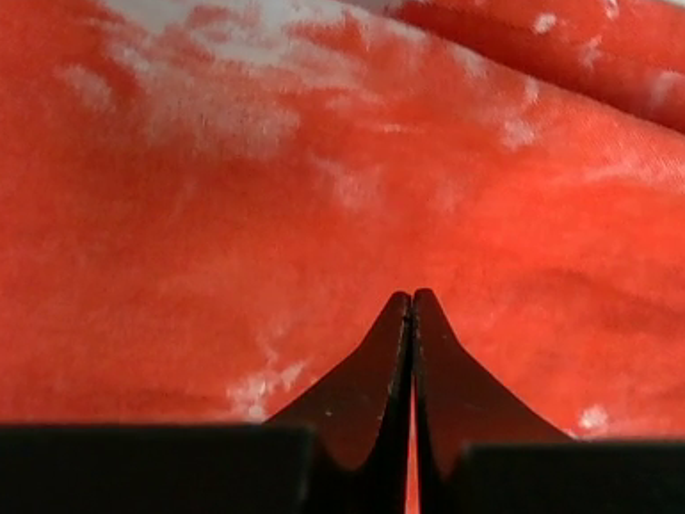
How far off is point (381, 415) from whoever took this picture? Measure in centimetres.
8.5 centimetres

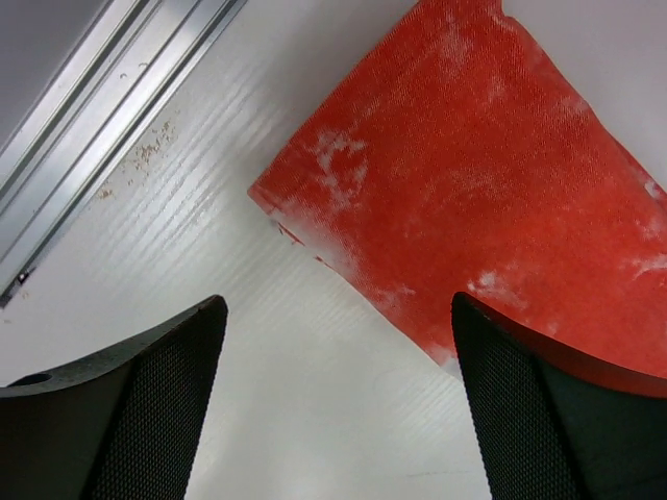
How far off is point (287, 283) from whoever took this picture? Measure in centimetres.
21.6 centimetres

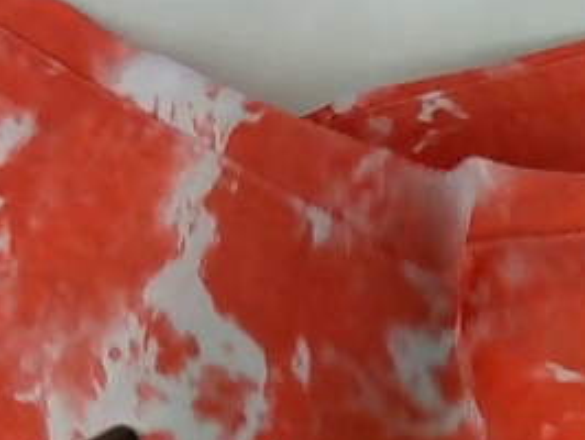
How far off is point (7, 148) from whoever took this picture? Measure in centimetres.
29.4 centimetres

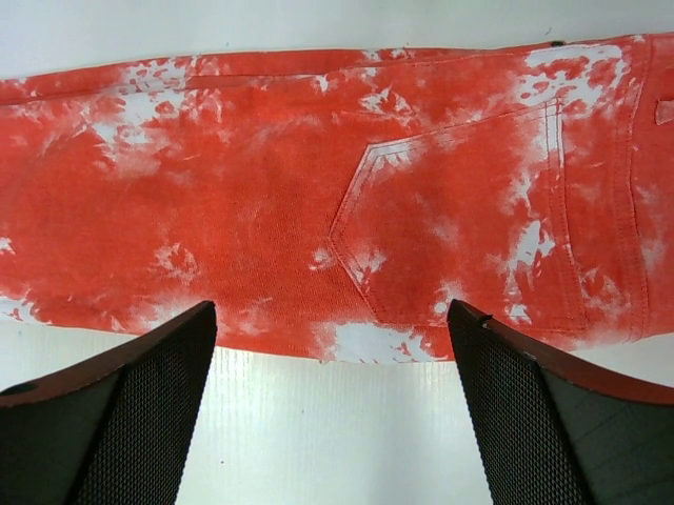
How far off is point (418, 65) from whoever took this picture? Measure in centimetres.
26.3 centimetres

